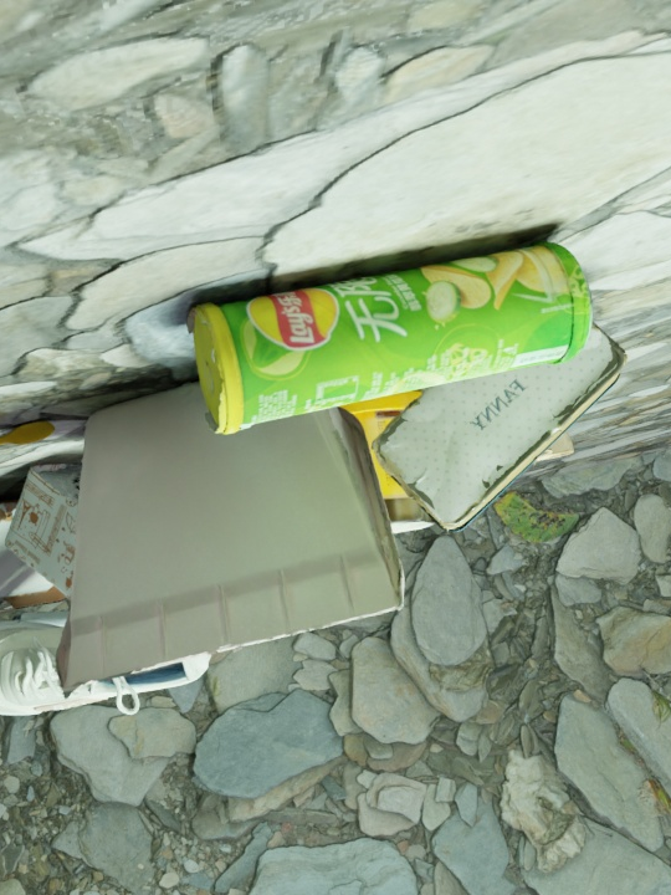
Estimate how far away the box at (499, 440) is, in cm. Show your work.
Endpoints: (410, 497), (594, 329)
Real size ≈ 17.0 cm
Size in the image = √((594 - 410)² + (497 - 329)²) = 249 px
Focal length ≈ 1140 px
Distance = focal length × real size / size in the image = 1140 × 17.0 / 249 = 77.8 cm
